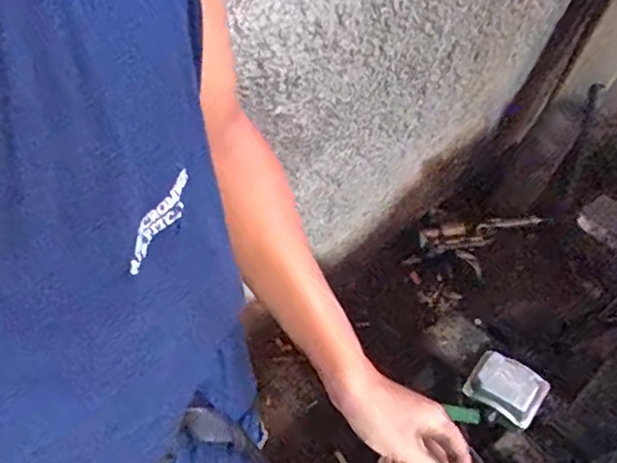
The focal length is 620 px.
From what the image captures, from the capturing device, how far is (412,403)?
52.5cm

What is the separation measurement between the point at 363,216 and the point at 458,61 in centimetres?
41.0

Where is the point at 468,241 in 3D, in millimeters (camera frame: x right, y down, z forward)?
(407, 25, 1577)

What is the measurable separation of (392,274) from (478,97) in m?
0.490

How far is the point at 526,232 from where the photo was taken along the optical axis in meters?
1.527

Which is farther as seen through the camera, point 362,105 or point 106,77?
point 362,105

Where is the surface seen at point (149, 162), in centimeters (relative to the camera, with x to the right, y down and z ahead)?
(-6.9, -3.0, 26.8)

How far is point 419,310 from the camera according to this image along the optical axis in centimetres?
156.5

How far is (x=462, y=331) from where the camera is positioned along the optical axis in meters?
1.336

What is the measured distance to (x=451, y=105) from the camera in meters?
1.411

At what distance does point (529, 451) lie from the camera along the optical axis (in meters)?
0.772

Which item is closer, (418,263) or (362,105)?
(362,105)

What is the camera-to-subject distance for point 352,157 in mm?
1262

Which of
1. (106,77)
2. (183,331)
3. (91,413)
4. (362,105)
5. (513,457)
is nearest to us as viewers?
(106,77)

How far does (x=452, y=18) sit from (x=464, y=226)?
0.576 meters

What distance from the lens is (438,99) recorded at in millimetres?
1350

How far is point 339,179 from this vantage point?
128.7 cm

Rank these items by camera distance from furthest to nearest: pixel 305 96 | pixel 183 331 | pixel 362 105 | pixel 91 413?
pixel 362 105 > pixel 305 96 > pixel 183 331 > pixel 91 413

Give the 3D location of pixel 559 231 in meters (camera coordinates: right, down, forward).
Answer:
(0.602, -0.001, 1.483)

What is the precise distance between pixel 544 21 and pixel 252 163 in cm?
122.2

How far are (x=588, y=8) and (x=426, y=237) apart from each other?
27.48 inches

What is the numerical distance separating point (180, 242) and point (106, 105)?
10.5 centimetres

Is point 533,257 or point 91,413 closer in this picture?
point 91,413
